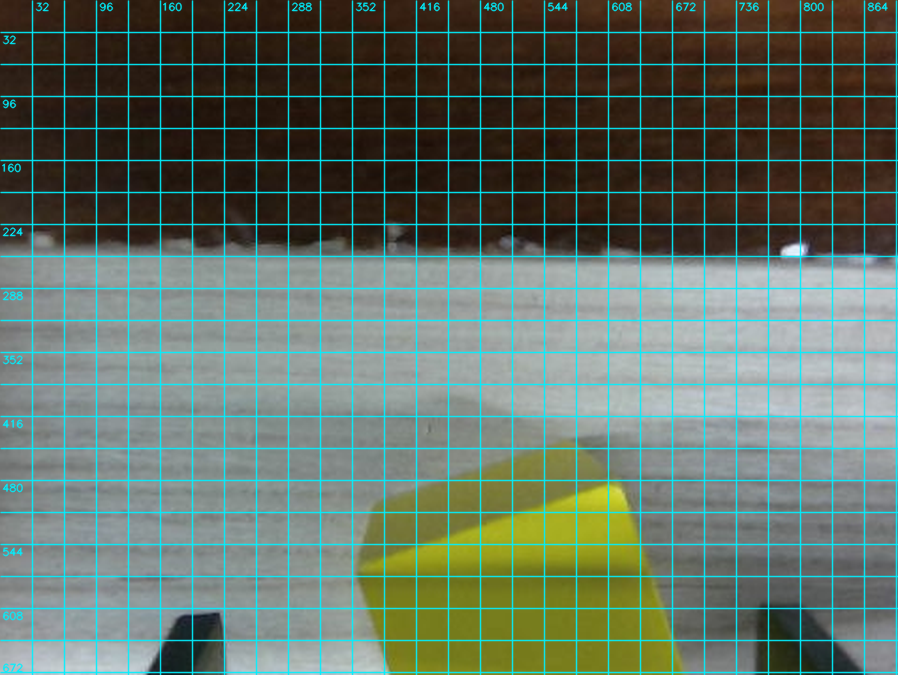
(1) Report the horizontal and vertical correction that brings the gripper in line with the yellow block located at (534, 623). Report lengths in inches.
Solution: right 0.3 inches, up 0.4 inches
